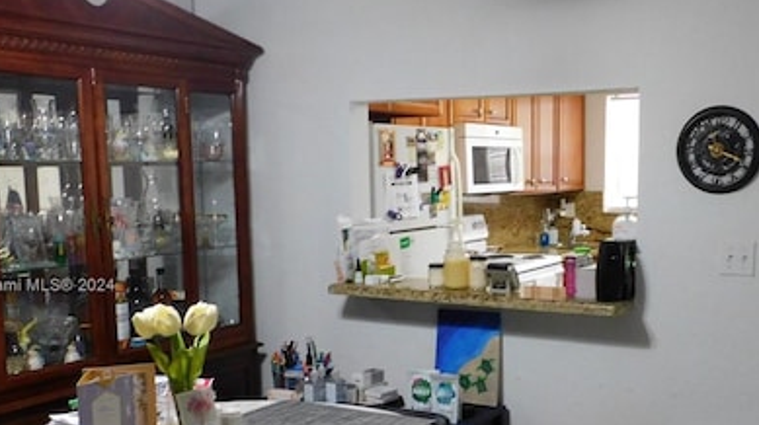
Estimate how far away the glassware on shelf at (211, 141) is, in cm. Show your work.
Edges: (211, 117), (211, 161)
Physical size ~ 19.0 cm
Size in the image = 161 - 117 = 44 px
Focal length ~ 870 px
Depth = focal length * physical size / size in the image = 870 * 19.0 / 44 = 375.7 cm
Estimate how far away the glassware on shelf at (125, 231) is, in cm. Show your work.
Edges: (121, 196), (127, 258)
Physical size ~ 23.8 cm
Size in the image = sqrt((127 - 121)**2 + (258 - 196)**2) = 62 px
Depth = focal length * physical size / size in the image = 870 * 23.8 / 62 = 334.0 cm
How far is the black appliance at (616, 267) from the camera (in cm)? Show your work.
Edges: (617, 239), (615, 303)
Physical size ~ 22.1 cm
Size in the image = sqrt((617 - 615)**2 + (303 - 239)**2) = 64 px
Depth = focal length * physical size / size in the image = 870 * 22.1 / 64 = 300.4 cm
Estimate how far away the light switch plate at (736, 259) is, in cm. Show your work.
Edges: (720, 259), (756, 259)
Physical size ~ 11.9 cm
Size in the image = 756 - 720 = 36 px
Depth = focal length * physical size / size in the image = 870 * 11.9 / 36 = 287.6 cm
